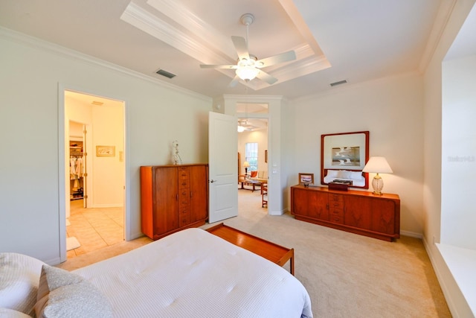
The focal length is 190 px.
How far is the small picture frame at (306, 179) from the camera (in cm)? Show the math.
Opposite edges: (298, 179), (314, 179)
Actual size: about 33.5 cm
Apparent size = 314 - 298 = 16 px
Depth = focal length * actual size / apparent size = 190 * 33.5 / 16 = 397.8 cm
